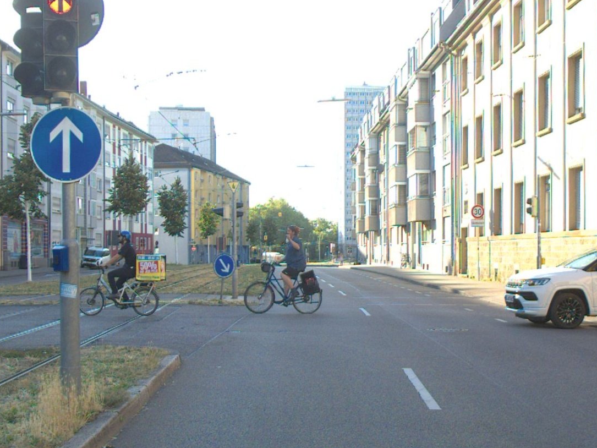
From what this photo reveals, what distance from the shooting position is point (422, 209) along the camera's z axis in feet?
176

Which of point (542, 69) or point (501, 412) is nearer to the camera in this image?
point (501, 412)

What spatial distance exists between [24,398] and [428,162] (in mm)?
47030

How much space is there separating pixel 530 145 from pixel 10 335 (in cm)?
2283

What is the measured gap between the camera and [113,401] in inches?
304

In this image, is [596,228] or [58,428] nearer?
[58,428]

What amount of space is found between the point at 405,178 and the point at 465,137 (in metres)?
18.4

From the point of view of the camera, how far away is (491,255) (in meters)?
38.5

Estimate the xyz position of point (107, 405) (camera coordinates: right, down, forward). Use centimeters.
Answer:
(-165, 149, 762)

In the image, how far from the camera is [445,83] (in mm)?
49662

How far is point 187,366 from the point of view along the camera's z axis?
11.3 metres

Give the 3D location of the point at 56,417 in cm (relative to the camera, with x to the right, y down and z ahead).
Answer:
(-184, 141, 676)

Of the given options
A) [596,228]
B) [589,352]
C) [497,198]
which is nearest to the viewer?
[589,352]

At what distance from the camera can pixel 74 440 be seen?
643 cm

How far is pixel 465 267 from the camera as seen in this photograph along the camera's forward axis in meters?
44.9

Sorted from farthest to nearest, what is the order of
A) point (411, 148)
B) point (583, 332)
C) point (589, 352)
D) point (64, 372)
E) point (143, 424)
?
1. point (411, 148)
2. point (583, 332)
3. point (589, 352)
4. point (64, 372)
5. point (143, 424)

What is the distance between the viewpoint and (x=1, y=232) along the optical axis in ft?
210

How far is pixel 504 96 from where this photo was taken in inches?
1445

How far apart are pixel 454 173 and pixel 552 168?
53.0 ft

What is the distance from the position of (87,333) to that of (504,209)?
80.9 ft

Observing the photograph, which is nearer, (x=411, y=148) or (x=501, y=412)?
(x=501, y=412)

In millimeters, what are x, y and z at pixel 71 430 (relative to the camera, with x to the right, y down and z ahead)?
(-1729, 1492, 6727)

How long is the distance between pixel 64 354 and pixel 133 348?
998 millimetres
